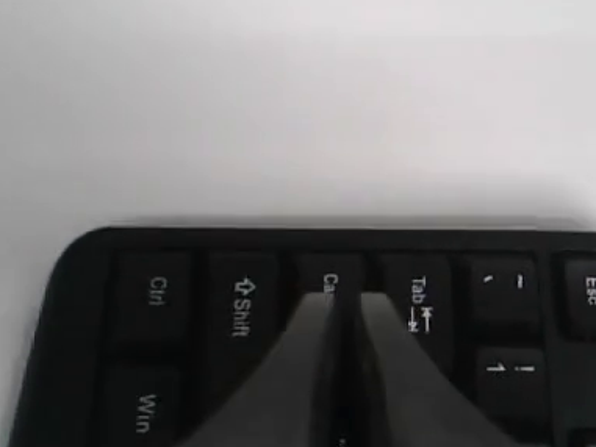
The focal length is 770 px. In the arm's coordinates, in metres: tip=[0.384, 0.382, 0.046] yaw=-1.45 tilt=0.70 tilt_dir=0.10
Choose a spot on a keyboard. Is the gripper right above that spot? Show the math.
Keyboard: at (155, 294)
Where the gripper would land: (329, 409)
Error right in the image ≈ -0.039 m
Error up in the image ≈ 0.023 m
Image right, in the arm's axes = (cos(yaw), sin(yaw)) = (cos(-1.45), sin(-1.45)) = (0.121, -0.993)
Image up, in the arm's axes = (-sin(yaw), cos(yaw)) = (0.993, 0.121)
Move = error right × image right + error up × image up = -0.039 × (0.121, -0.993) + 0.023 × (0.993, 0.121) = (0.018, 0.042) m
Goal = tip + move = (0.384, 0.382) + (0.018, 0.042) = (0.402, 0.424) m
Length of the move = √(0.018² + 0.042²) = 0.046 m
Lined up (within 0.02 m)? 0.046 ≥ 0.02, so no
